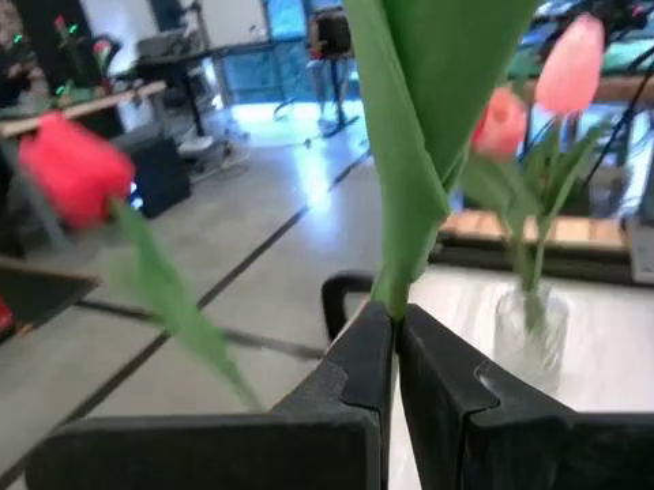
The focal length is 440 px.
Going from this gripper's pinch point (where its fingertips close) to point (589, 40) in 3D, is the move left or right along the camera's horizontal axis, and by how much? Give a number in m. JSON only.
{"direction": "right", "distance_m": 0.115}

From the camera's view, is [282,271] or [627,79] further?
[282,271]

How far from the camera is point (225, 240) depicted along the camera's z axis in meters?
2.789

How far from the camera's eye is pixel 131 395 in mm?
1703

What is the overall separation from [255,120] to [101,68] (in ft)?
6.457

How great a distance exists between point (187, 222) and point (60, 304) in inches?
39.14

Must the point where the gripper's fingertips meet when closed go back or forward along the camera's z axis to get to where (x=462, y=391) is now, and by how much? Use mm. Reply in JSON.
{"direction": "back", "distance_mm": 46}

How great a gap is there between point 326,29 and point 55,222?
2.592 m

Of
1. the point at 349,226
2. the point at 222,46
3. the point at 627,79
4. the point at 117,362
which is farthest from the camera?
the point at 222,46

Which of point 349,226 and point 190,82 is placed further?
point 190,82

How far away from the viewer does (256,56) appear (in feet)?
15.932

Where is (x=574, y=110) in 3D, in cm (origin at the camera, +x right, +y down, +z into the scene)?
(13.4, -7.3, 23.0)

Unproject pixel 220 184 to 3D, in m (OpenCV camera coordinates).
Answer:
(-0.888, -0.505, 3.747)

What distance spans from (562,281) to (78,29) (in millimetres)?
4242

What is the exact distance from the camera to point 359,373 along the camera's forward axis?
0.069 metres

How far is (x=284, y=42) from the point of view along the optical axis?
4.659 m

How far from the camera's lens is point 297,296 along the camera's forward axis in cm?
212.4

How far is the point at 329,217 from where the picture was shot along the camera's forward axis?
2858mm

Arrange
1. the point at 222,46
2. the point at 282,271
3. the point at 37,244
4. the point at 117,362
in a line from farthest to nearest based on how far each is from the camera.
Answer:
the point at 222,46, the point at 37,244, the point at 282,271, the point at 117,362

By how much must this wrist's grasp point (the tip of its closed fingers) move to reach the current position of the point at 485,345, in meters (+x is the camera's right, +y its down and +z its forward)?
(0.162, 0.092, 0.375)

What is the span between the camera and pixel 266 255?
253.8 centimetres

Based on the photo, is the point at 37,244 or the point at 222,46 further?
the point at 222,46

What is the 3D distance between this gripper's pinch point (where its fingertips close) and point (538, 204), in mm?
222

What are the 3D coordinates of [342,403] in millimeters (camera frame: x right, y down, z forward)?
(2, 22, 60)

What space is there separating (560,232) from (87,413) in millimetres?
1719

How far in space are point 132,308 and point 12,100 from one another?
1921 millimetres

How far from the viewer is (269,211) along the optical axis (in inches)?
121.39
